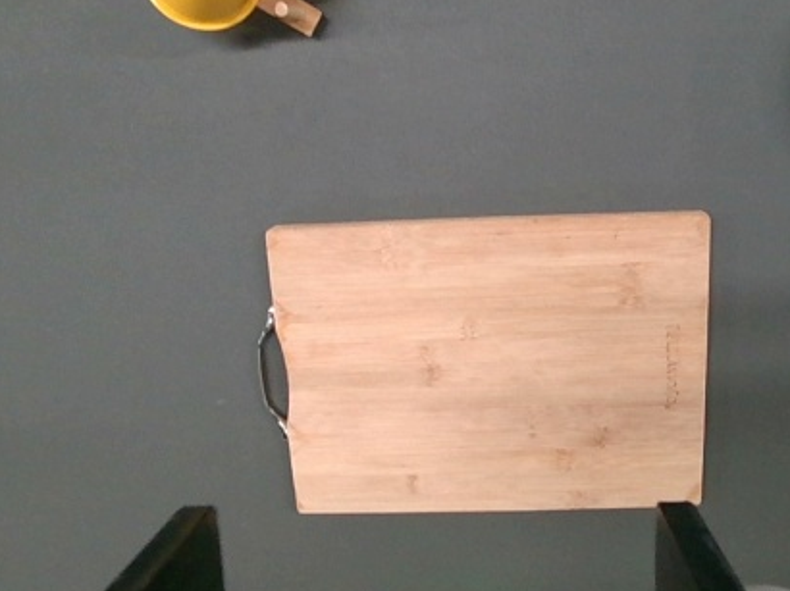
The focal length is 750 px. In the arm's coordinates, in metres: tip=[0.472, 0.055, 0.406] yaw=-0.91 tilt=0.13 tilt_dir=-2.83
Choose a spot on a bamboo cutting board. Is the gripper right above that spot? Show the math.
Bamboo cutting board: at (490, 362)
Where the gripper would land: (496, 243)
Error right in the picture: about -0.006 m
Error up in the picture: about -0.094 m
Picture right, in the arm's axes = (cos(yaw), sin(yaw)) = (cos(-0.91), sin(-0.91)) = (0.614, -0.790)
Picture up, in the arm's axes = (-sin(yaw), cos(yaw)) = (0.790, 0.614)
Move = error right * picture right + error up * picture up = -0.006 * (0.614, -0.790) + (-0.094) * (0.790, 0.614) = (-0.078, -0.053) m
New position = tip + move = (0.472, 0.055) + (-0.078, -0.053) = (0.394, 0.002) m
Length of the move = sqrt((-0.078)^2 + (-0.053)^2) = 0.094 m
Lined up (within 0.02 m)? 0.094 >= 0.02, so no
